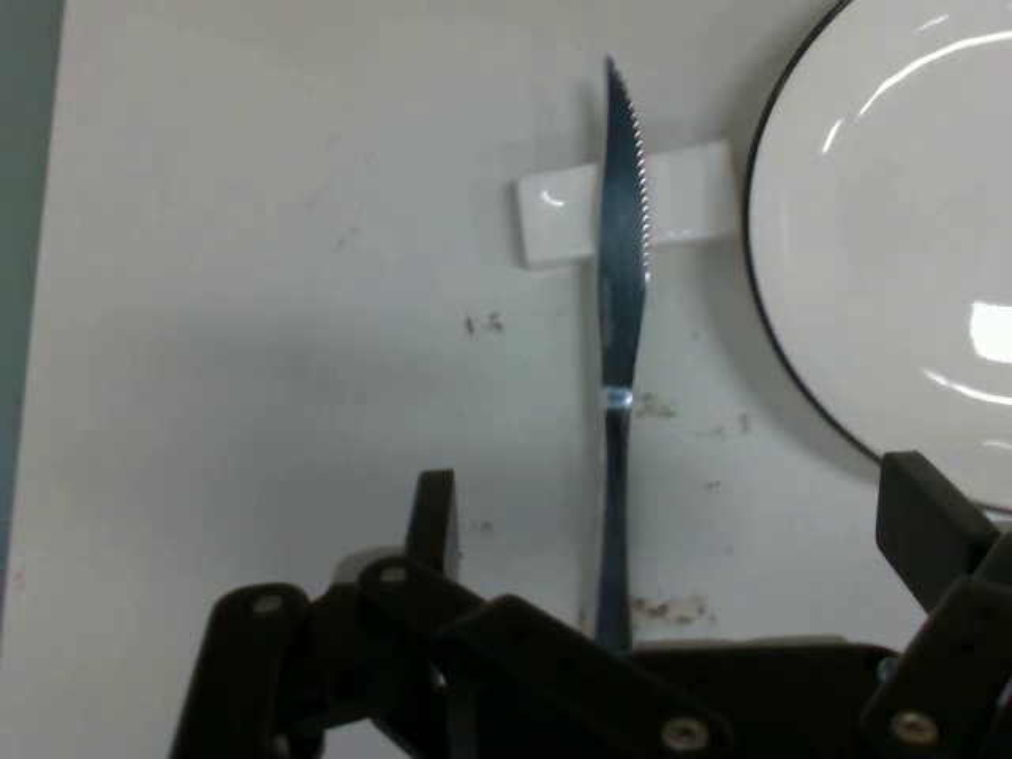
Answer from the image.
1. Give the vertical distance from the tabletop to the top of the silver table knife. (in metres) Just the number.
0.018
